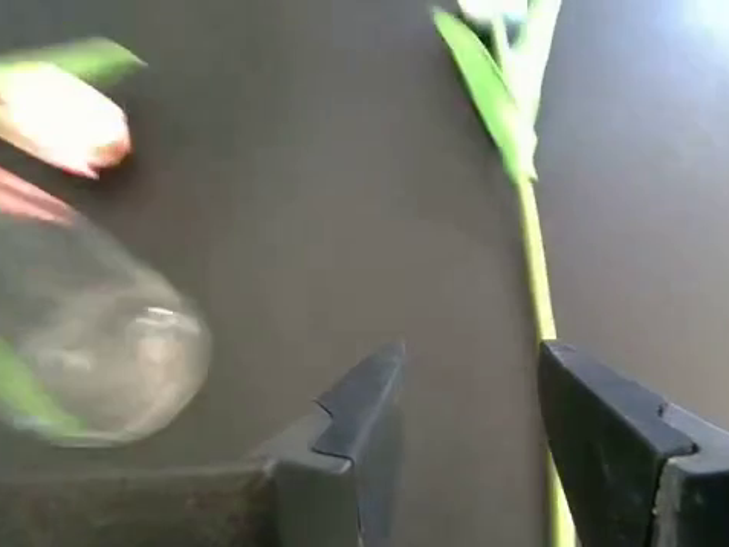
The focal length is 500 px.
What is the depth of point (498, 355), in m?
0.172
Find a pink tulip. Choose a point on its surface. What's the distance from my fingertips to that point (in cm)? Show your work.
Where the fingertips would meet: pixel (487, 361), depth: about 10.9 cm
Pink tulip: pixel (57, 119), depth: about 19.3 cm
Ahead = object depth - fingertip depth = 19.3 - 10.9 = 8.4 cm
Right of the fingertips: about -16.0 cm
Down from the fingertips: about -8.0 cm
Distance = sqrt(ahead^2 + right^2 + down^2) = sqrt(8.4^2 + (-16.0)^2 + (-8.0)^2) = 19.8 cm
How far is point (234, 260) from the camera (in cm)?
18.6
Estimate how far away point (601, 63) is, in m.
0.241
